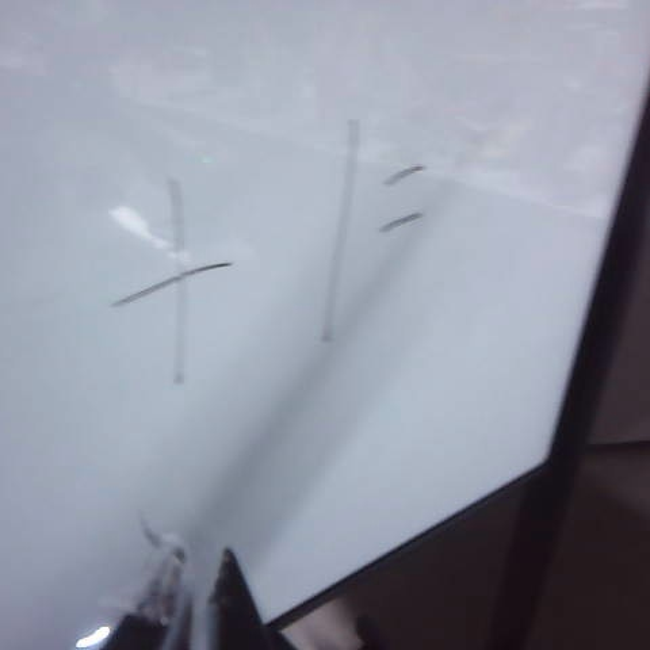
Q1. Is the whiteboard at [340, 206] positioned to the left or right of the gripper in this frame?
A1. right

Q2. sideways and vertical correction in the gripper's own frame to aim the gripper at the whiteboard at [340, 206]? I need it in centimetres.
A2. 4.9 right, then 2.4 down

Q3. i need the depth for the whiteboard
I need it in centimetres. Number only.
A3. 32.8

